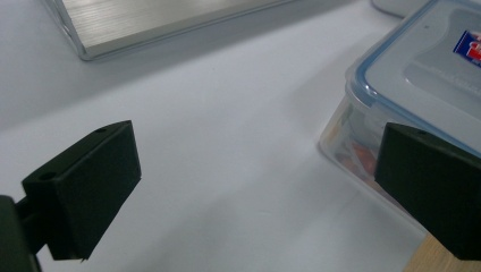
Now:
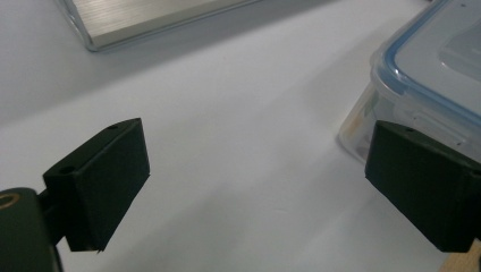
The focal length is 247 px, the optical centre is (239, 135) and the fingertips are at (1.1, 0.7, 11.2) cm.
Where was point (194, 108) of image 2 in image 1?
[185, 116]
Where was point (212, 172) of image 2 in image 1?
[201, 177]
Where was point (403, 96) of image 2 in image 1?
[372, 109]
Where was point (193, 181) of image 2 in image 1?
[182, 186]
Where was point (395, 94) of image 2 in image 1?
[365, 106]
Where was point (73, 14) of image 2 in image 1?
[66, 24]
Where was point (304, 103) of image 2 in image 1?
[287, 112]
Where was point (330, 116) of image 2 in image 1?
[311, 124]
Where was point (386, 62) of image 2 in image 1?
[358, 78]
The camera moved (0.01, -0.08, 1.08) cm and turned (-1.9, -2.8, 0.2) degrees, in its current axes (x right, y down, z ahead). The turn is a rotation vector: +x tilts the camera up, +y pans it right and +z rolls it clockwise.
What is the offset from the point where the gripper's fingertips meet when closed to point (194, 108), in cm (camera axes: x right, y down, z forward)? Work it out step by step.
In image 1: (185, 116)
Lens distortion: small
Without the rotation = (185, 116) rotated by (1.9, 2.8, -0.2) degrees = (197, 108)
Shift in x = 197 - 194 = 3 px, too small to triangulate
Estimated depth ~ 17.5 cm
Right of the camera = (x - centre x) * depth / focal length = (194 - 239) * 17.5 / 247 = -3.2 cm
Down from the camera = (y - centre y) * depth / focal length = (108 - 135) * 17.5 / 247 = -1.9 cm
Offset = (right, down, depth) - fingertips = (-3.2, -1.9, 17.5) - (1.1, 0.7, 11.2) = (-4.3, -2.6, 6.3) cm
If I closed now, would that point be between the fingertips? no
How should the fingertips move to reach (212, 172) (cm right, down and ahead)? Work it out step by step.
In image 1: (201, 177)
Lens distortion: small
Without the rotation = (201, 177) rotated by (1.9, 2.8, -0.2) degrees = (214, 168)
Shift in y = 168 - 172 = -4 px, too small to triangulate
Estimated depth ~ 14.7 cm
Right of the camera = (x - centre x) * depth / focal length = (212 - 239) * 14.7 / 247 = -1.6 cm
Down from the camera = (y - centre y) * depth / focal length = (172 - 135) * 14.7 / 247 = 2.2 cm
Offset = (right, down, depth) - fingertips = (-1.6, 2.2, 14.7) - (1.1, 0.7, 11.2) = (-2.7, 1.5, 3.5) cm
If I closed now, would that point be between the fingertips? no
